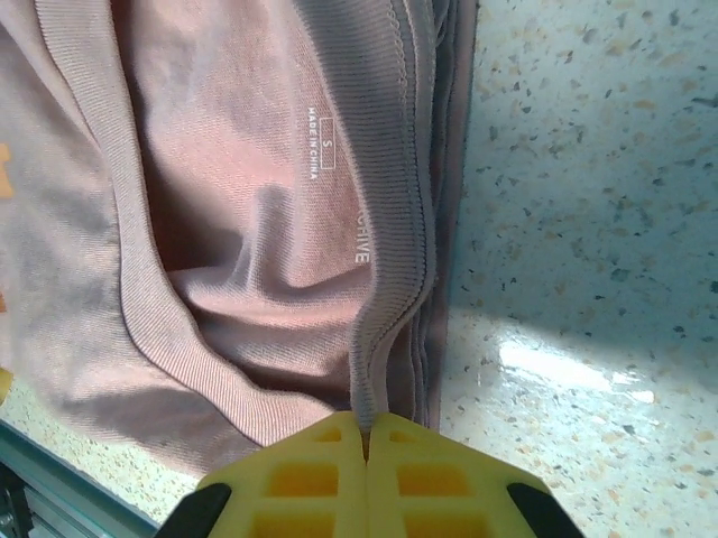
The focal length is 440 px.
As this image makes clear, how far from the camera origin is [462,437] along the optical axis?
0.132 metres

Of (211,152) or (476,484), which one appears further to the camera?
(211,152)

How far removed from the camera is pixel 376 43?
9.0cm

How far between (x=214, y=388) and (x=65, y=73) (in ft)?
0.370

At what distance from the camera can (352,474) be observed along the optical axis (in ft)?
0.218

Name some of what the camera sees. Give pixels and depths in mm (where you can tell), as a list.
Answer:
- printed size label (323, 140): 106 mm
- ribbed collar band (387, 281)

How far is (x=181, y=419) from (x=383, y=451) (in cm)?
10.0

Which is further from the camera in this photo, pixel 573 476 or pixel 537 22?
pixel 573 476

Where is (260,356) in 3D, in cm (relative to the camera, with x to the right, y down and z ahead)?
(-2.8, 2.4, 12.4)

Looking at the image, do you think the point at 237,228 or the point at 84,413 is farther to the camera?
the point at 84,413

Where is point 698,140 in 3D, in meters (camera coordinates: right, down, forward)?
(0.067, -0.027, 0.087)

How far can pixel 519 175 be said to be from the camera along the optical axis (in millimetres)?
105

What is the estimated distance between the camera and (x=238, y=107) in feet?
0.399

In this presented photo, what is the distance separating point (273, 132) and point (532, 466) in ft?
0.386

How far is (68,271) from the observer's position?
0.162 m

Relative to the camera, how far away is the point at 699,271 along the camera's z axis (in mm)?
92

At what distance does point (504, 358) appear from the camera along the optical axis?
0.119 metres
